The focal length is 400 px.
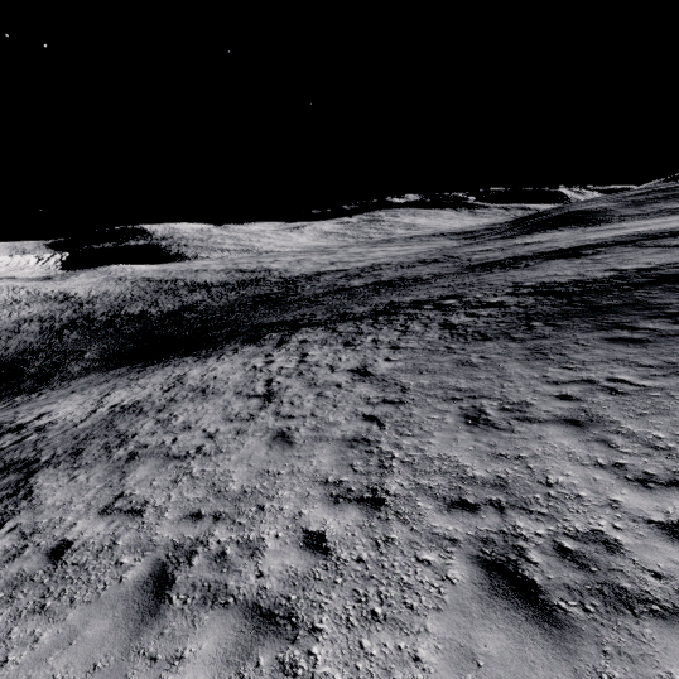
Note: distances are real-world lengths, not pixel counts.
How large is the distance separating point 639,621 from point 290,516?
13.7 ft

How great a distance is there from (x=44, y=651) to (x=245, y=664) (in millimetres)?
2331

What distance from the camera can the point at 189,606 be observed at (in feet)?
15.4

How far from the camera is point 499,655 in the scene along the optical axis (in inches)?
134

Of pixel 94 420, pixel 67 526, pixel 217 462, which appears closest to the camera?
pixel 67 526

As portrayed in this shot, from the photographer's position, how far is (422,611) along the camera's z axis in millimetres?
3992

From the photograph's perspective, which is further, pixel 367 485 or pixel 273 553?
pixel 367 485

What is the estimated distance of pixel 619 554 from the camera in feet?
13.5

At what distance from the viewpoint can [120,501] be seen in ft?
25.4

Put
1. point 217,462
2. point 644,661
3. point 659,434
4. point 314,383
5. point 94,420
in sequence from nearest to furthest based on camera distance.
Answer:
1. point 644,661
2. point 659,434
3. point 217,462
4. point 314,383
5. point 94,420

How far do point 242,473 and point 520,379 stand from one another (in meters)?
6.67

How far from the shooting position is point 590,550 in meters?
4.25

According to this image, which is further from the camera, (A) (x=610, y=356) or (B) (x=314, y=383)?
(B) (x=314, y=383)

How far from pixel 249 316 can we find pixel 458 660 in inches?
1750

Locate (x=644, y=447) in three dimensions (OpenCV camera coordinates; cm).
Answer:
(455, 160, 589)

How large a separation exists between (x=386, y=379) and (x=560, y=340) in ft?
17.7

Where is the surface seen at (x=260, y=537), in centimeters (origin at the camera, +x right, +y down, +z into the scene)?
(-106, 268, 571)

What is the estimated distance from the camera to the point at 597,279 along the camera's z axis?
18630mm

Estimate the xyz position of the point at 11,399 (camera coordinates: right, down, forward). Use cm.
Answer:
(-3041, 547, 3941)

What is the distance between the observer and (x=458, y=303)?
882 inches

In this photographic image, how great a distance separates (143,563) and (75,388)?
114ft

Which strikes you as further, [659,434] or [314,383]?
[314,383]

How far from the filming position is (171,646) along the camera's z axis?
13.8 ft
